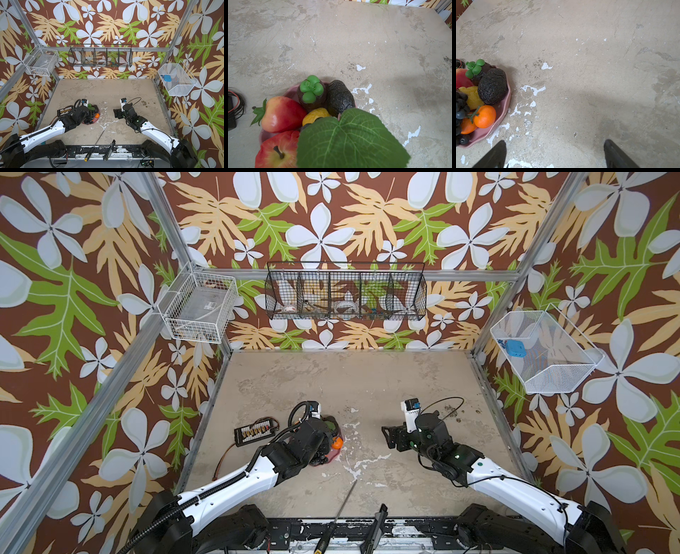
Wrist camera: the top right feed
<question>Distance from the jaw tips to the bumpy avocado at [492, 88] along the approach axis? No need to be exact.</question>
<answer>15 centimeters</answer>
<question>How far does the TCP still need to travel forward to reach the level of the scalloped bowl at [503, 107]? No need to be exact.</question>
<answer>14 centimeters</answer>
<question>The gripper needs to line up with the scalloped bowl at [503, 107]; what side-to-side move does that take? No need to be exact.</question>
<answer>left by 11 centimeters</answer>
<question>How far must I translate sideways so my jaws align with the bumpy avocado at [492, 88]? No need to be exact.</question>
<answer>left by 13 centimeters</answer>
